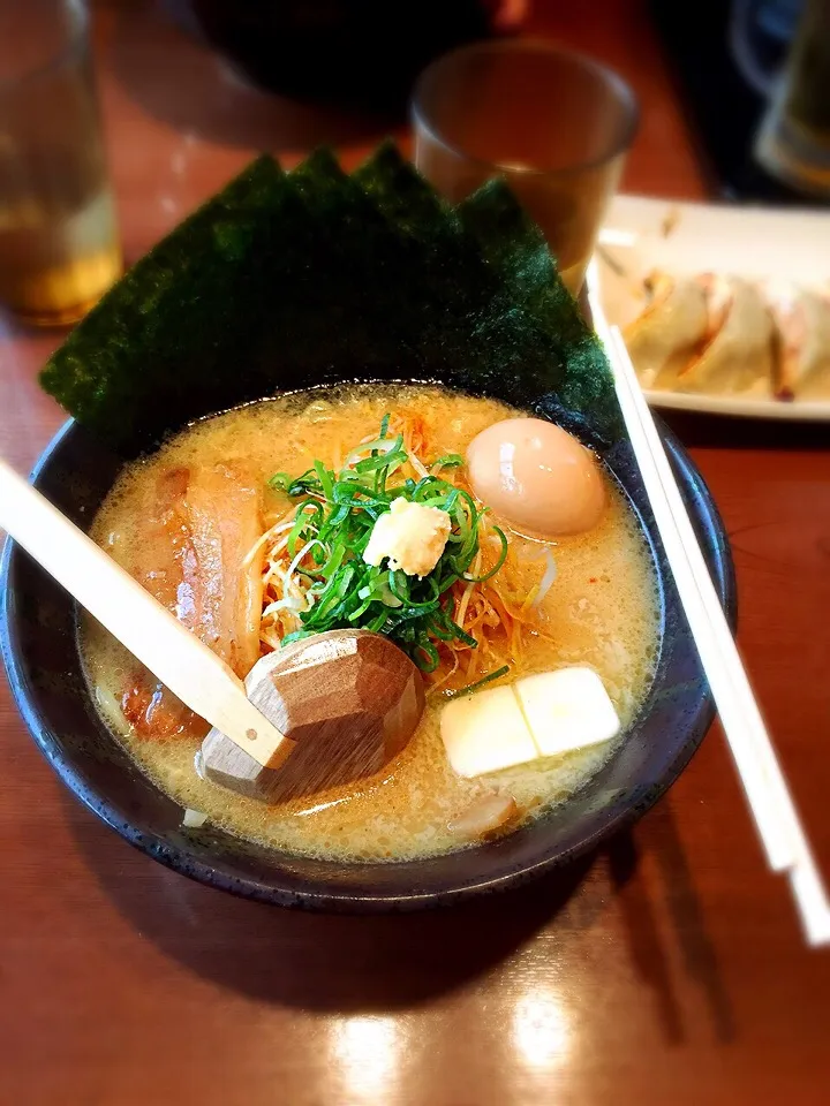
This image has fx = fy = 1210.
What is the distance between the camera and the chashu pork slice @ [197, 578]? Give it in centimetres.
about 37.0 cm
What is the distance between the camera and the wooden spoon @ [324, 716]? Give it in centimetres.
about 30.8 cm
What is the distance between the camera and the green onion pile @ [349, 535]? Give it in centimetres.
about 36.0 cm
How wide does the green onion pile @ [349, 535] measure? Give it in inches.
about 2.7 in
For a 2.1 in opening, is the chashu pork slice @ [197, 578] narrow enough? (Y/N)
Y
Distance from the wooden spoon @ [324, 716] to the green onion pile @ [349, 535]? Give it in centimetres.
about 7.0 cm
